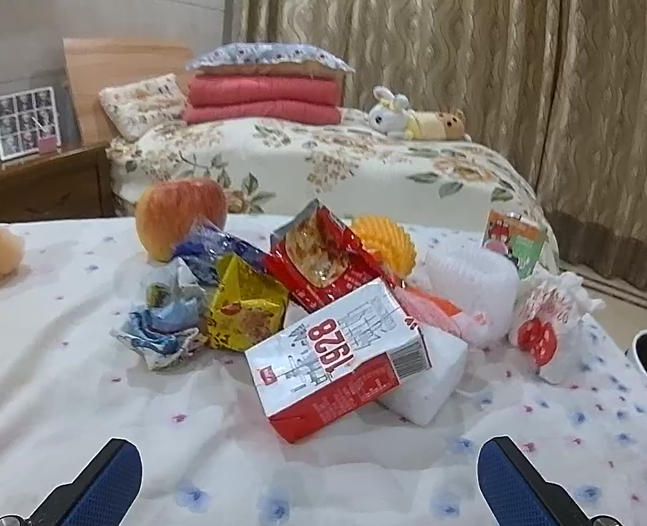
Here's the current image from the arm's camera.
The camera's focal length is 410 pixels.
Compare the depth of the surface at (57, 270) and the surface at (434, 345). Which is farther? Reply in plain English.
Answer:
The surface at (57, 270) is deeper.
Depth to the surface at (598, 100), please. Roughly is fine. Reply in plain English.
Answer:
Its depth is about 63in.
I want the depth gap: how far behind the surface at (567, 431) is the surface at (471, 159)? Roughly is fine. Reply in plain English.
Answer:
That's about 35in.
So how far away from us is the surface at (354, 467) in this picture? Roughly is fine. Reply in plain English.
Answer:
About 7in from the camera.
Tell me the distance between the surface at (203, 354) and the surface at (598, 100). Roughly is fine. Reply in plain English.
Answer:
That's roughly 86in.
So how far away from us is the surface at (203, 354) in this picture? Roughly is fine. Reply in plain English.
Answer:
10in.
